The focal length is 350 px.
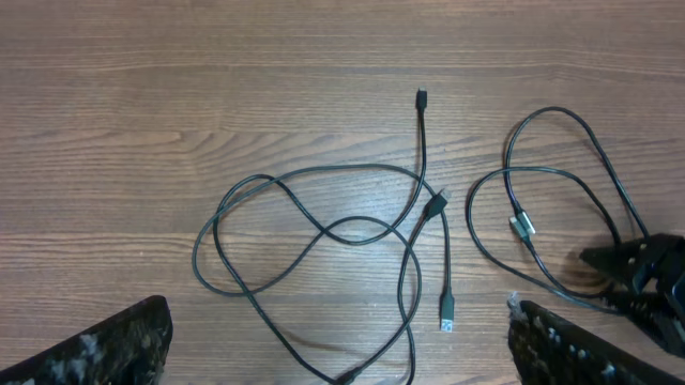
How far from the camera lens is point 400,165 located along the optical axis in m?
0.428

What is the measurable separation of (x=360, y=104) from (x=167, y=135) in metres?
0.240

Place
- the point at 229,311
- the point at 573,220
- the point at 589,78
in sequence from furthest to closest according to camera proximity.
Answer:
1. the point at 589,78
2. the point at 573,220
3. the point at 229,311

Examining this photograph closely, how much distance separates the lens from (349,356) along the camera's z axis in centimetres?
38.7

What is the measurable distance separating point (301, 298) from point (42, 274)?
11.50 inches

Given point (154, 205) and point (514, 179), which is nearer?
point (154, 205)

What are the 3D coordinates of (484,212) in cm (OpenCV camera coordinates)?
(17.1, 2.3, 42.3)

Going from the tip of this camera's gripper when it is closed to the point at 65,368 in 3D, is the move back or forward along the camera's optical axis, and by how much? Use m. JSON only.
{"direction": "back", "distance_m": 0.035}

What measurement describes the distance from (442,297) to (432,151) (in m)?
0.176

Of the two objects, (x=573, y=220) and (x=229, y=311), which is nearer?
(x=229, y=311)

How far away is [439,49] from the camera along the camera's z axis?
18.09 inches

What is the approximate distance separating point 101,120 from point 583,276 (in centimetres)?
61.5

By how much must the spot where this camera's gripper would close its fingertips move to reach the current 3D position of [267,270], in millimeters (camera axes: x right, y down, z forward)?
(-87, 54, 304)

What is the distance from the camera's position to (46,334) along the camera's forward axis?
0.376 metres

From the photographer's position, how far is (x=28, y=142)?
411 millimetres

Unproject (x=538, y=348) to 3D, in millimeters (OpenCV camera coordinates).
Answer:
(47, 37, 83)

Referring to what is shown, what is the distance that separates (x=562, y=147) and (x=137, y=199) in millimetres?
528

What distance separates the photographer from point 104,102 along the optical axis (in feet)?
1.394

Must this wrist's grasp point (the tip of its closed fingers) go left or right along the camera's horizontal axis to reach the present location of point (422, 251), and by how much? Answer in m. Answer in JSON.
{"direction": "right", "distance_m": 0.093}

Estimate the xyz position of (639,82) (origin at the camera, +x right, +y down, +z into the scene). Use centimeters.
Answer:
(40.0, -15.0, 46.5)

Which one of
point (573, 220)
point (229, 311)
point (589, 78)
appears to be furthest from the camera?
point (589, 78)

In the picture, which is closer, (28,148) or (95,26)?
(28,148)

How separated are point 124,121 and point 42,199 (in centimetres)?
12.8

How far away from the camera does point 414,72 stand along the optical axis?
45.2 cm

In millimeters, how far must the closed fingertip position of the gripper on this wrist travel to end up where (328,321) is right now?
318

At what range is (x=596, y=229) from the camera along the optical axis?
426 millimetres

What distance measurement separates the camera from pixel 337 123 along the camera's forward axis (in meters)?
0.434
